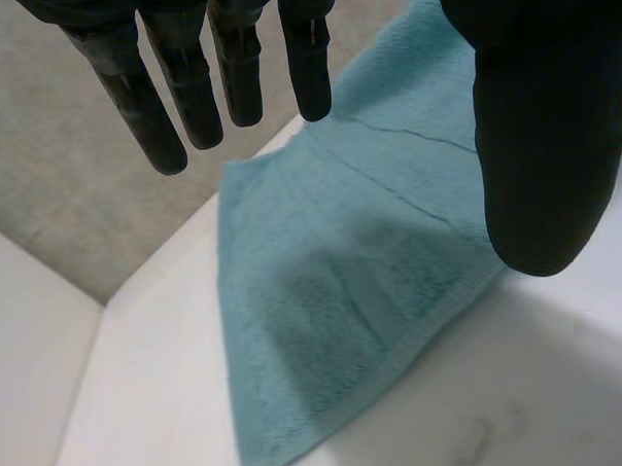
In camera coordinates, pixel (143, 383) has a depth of 363 millimetres.
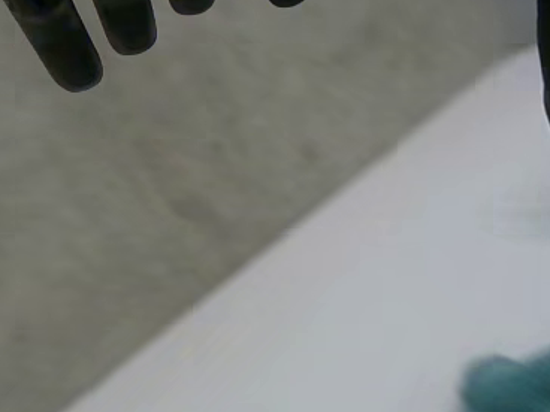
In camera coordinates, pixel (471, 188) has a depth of 682 millimetres.
